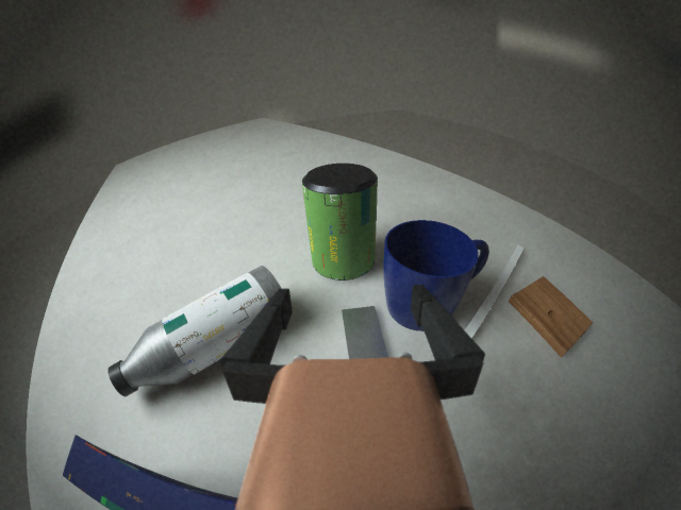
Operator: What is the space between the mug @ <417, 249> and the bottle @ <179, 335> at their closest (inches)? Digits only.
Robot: 3.4
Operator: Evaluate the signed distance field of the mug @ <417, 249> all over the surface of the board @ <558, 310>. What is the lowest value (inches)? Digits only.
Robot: 1.8
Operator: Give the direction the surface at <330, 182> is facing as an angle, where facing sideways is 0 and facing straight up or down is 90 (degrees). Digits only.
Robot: 89
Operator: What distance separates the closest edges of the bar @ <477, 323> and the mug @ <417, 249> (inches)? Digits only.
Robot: 0.7
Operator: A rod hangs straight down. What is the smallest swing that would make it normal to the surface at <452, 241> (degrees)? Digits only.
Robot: 89
